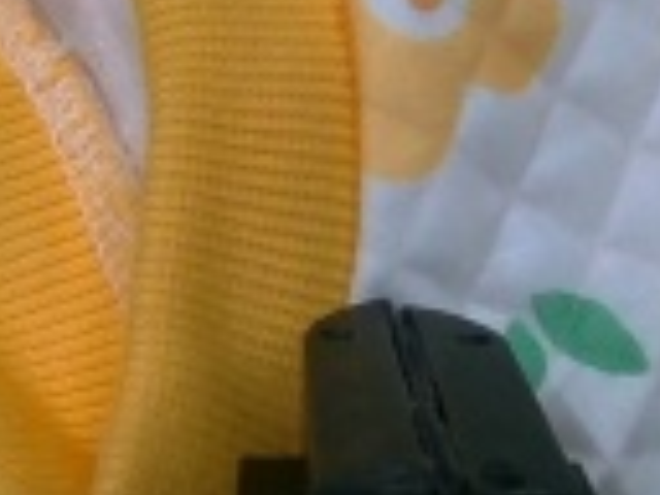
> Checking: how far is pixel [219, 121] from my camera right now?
Around 9.6 centimeters
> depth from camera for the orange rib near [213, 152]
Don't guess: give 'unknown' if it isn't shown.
Around 9.5 centimeters
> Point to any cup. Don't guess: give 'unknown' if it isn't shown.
unknown
